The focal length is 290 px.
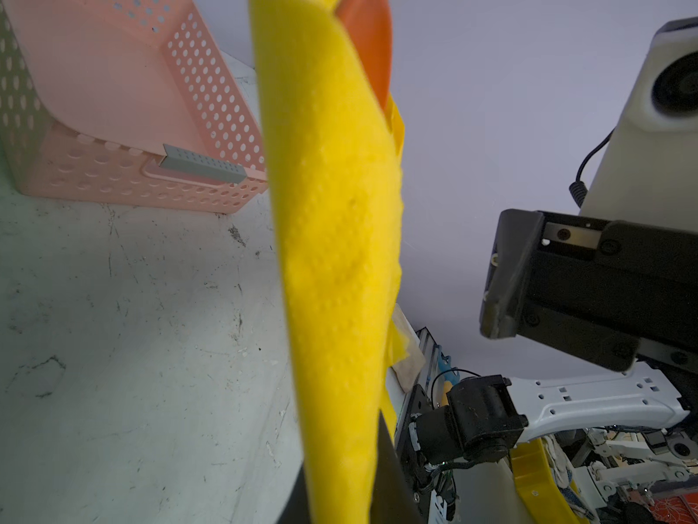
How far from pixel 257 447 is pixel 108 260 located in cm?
18.6

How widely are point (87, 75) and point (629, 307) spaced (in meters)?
0.478

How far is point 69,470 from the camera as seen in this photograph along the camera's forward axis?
0.164 m

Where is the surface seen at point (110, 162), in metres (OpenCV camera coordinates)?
(-0.171, -0.067, 0.212)

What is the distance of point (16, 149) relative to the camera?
19.8cm

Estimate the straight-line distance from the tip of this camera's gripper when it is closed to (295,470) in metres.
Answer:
0.222

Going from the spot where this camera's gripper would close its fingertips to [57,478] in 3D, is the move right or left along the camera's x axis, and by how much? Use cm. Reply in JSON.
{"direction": "left", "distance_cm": 15.5}

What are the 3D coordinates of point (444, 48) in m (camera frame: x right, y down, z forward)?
(0.198, -0.410, 0.599)

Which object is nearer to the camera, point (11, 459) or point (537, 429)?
point (11, 459)

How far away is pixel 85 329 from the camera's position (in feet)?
0.655

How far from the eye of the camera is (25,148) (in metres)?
0.192

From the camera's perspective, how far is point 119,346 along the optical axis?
0.210 meters

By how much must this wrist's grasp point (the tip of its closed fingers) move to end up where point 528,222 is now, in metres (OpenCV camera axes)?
(0.094, -0.069, 0.058)

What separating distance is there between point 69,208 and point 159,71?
265 millimetres

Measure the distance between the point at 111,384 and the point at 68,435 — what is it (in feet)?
0.104

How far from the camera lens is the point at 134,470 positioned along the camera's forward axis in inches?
7.27

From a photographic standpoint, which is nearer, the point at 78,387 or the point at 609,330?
the point at 609,330

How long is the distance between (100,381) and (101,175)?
137 millimetres

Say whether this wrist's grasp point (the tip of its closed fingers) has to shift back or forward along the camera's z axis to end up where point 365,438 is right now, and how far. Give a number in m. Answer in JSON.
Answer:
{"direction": "back", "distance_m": 0.047}

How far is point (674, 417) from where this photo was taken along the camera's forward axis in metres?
0.338

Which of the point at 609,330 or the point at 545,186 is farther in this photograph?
the point at 545,186

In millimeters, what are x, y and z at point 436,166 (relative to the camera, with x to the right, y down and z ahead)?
(194, -198, 651)

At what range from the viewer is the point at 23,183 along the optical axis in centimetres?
20.1

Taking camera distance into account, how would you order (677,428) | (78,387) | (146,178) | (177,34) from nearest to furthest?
1. (78,387)
2. (146,178)
3. (677,428)
4. (177,34)

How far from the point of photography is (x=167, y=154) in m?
0.220

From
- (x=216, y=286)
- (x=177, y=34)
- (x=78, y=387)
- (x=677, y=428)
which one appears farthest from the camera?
(x=177, y=34)

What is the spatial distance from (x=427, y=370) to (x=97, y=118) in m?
0.611
